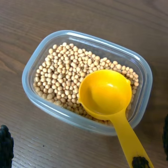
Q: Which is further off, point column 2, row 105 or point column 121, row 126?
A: Point column 2, row 105
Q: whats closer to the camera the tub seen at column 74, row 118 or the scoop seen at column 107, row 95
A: The tub
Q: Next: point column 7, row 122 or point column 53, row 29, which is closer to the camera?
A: Point column 7, row 122
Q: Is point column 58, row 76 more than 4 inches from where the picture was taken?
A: Yep
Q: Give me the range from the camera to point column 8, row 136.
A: 3.6 inches
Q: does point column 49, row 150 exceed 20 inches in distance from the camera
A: Nope
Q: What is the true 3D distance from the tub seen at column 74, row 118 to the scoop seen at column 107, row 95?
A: 2.4 inches
